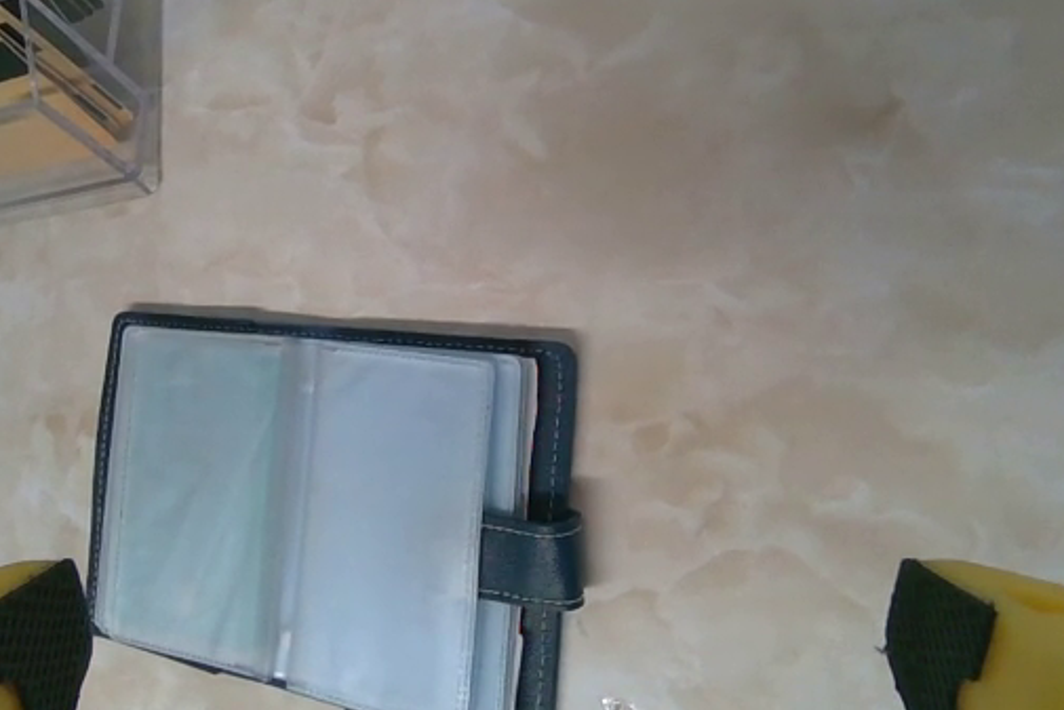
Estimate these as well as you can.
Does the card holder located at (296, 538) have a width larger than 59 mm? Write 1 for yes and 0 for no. 1
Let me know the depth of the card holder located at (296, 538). Around 9.0 in.
